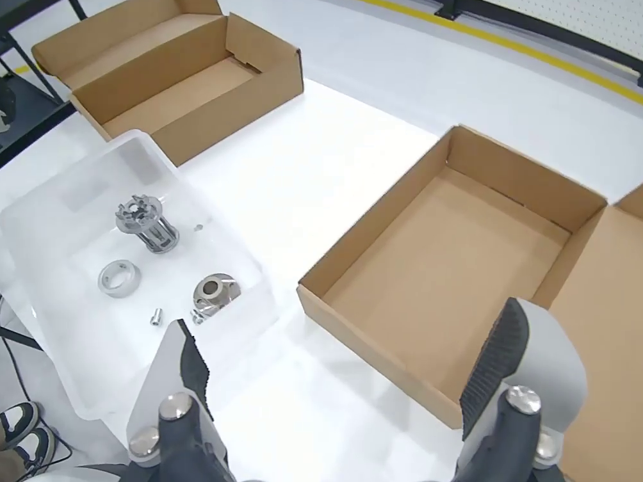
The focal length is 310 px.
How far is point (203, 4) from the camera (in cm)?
59.3
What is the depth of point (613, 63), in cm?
143.5
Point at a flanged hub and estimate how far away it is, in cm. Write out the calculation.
Pixel: (214, 289)
Edges: (194, 308), (232, 278)
Size in pixels = √((232 − 194)² + (308 − 278)²) = 48 px
Physical size ≈ 5.5 cm
Distance = focal length × physical size / size in pixels = 310 × 5.5 / 48 = 35.5 cm
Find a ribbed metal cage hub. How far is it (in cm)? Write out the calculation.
Pixel: (144, 222)
Edges: (130, 200), (161, 253)
Size in pixels = √((161 − 130)² + (253 − 200)²) = 61 px
Physical size ≈ 7.3 cm
Distance = focal length × physical size / size in pixels = 310 × 7.3 / 61 = 37.1 cm
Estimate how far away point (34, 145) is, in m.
0.506
